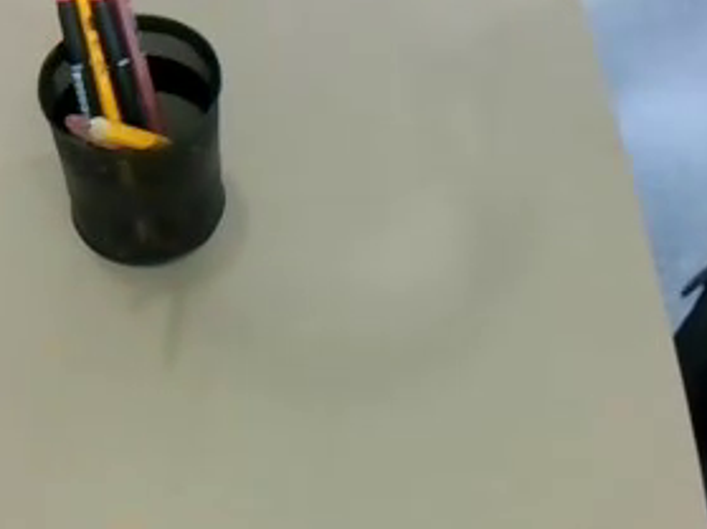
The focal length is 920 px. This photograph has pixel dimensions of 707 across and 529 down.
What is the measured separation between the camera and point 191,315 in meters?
0.450

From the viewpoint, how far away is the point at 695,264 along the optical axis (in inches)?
66.15

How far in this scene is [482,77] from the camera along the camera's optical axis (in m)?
0.549

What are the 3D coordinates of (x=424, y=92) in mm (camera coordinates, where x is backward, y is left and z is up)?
(-538, -42, 102)

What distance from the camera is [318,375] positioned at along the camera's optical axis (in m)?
0.441

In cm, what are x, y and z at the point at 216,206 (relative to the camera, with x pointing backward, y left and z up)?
(-46.2, 6.9, 3.0)

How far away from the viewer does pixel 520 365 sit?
0.456 metres

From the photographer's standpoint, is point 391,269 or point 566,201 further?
point 566,201

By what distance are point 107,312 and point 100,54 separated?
0.129 meters

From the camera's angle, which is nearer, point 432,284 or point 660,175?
point 432,284

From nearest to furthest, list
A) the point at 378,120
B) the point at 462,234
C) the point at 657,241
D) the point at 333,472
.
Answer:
the point at 333,472 < the point at 462,234 < the point at 378,120 < the point at 657,241

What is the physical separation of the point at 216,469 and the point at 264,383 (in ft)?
0.160

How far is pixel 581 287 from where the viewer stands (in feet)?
1.585

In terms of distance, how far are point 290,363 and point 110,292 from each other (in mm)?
98

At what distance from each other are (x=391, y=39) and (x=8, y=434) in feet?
1.061

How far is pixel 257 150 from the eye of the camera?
503mm

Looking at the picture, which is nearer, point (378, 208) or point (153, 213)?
point (153, 213)

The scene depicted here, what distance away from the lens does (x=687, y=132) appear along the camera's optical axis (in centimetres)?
185.6

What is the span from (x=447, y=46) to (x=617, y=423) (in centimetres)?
25.4

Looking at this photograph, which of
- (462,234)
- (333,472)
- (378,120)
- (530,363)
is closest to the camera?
(333,472)

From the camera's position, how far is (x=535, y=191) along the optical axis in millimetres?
511

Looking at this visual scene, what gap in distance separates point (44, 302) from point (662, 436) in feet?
1.053

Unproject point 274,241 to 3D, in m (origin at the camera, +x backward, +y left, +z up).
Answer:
(-0.475, 0.041, 0.012)
